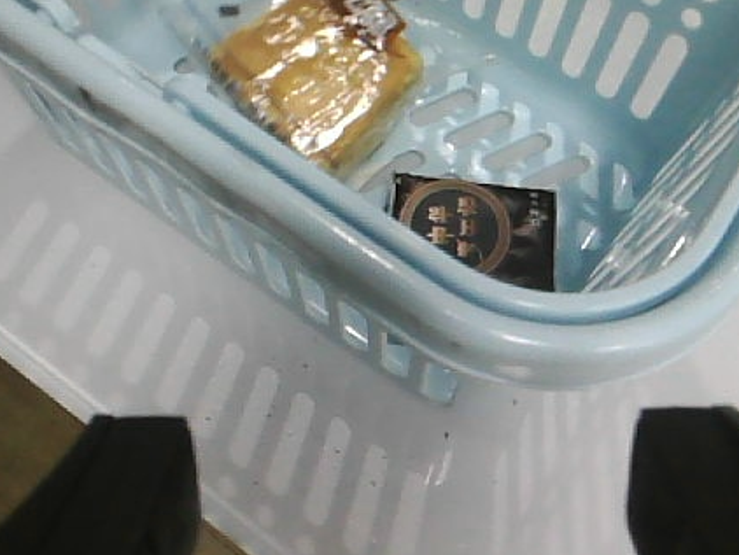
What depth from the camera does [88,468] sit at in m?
0.096

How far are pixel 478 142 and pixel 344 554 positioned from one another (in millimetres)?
199

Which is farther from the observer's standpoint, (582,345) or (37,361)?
(37,361)

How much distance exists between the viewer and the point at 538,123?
1.385 feet

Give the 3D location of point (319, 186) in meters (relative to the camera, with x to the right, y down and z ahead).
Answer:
(-0.011, -0.021, 0.196)

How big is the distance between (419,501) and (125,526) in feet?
0.924

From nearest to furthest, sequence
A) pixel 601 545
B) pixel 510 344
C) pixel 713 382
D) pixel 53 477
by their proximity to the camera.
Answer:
pixel 53 477
pixel 510 344
pixel 601 545
pixel 713 382

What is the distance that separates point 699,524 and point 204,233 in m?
0.307

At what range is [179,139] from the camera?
0.201 m

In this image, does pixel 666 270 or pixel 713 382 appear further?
pixel 713 382

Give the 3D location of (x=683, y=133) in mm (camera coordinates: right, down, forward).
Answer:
(137, -62, 370)

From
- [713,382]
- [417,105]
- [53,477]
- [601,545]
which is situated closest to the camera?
[53,477]

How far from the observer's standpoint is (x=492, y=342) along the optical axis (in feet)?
0.606

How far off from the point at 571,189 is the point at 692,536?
334 mm

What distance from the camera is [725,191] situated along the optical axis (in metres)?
0.205

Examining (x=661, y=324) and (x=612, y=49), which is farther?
(x=612, y=49)

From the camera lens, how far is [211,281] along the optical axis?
391 mm

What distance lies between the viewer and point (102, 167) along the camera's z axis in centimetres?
39.0

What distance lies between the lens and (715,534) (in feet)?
0.280

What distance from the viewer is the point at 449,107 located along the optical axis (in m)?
0.426

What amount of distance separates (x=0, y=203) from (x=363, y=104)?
17.4cm

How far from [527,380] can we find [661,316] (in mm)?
33

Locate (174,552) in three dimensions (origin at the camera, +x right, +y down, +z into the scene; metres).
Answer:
(-0.022, 0.031, 0.099)
